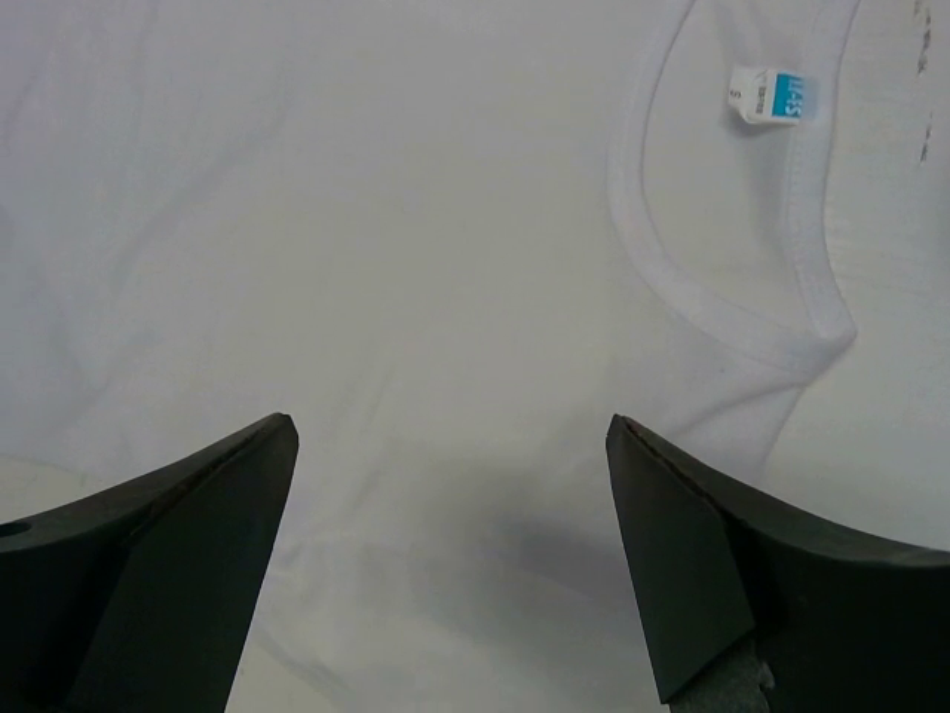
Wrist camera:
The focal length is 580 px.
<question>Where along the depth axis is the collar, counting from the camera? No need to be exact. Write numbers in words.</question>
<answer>Twenty-three centimetres.</answer>
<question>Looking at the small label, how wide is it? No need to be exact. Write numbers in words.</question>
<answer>Three centimetres.</answer>
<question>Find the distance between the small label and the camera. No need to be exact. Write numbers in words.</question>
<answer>Twenty-two centimetres.</answer>
